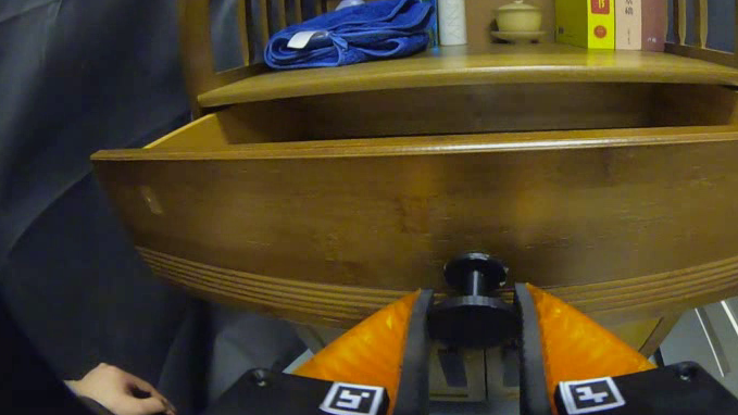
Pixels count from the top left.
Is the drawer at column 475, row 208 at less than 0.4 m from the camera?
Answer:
Yes.
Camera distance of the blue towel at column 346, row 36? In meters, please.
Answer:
0.343
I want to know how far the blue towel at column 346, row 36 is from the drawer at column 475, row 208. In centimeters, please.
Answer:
29.2
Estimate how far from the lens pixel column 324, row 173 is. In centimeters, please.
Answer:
16.4
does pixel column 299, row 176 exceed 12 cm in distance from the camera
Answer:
Yes.
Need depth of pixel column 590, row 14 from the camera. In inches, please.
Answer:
12.7
